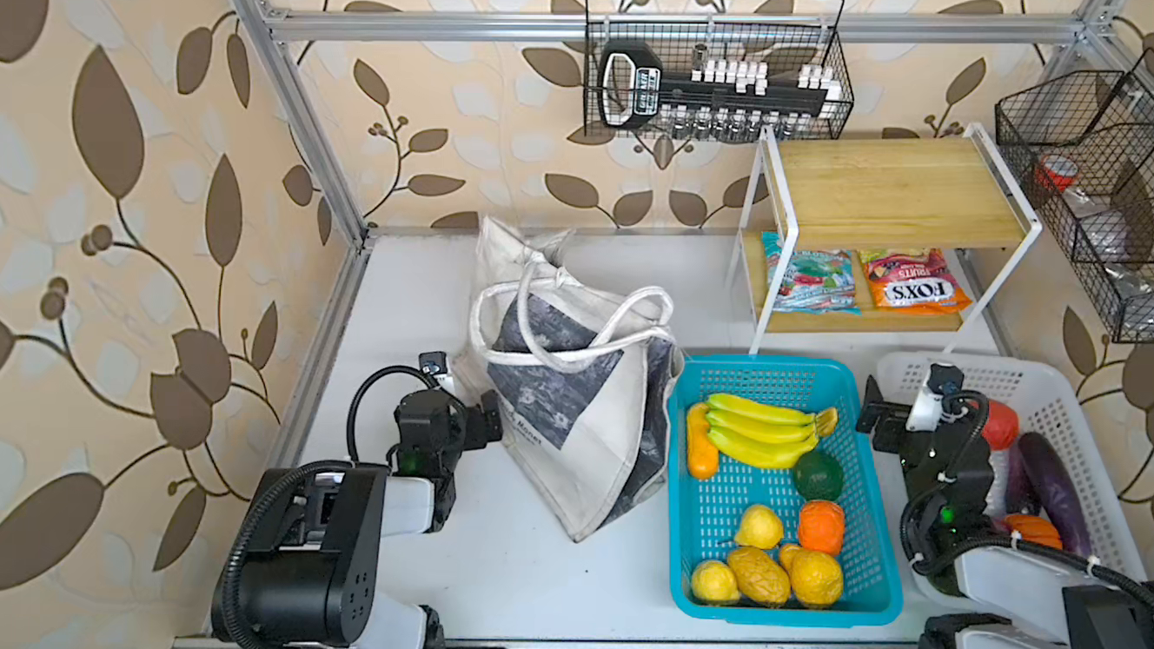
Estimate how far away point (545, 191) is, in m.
1.190
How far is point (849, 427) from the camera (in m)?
0.874
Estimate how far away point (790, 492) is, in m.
0.910
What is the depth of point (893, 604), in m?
0.721
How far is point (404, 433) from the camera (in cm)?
73.2
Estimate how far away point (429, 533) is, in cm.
67.9
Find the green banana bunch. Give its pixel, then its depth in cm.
(747, 431), 91.6 cm
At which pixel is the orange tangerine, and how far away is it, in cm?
(822, 525), 81.8 cm
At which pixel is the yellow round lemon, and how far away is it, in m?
(817, 576), 0.775 m
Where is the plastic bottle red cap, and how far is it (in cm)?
(1099, 229), 72.6 cm
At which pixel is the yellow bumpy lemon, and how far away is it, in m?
(757, 572), 0.792 m
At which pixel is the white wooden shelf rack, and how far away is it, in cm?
(832, 192), 81.8 cm
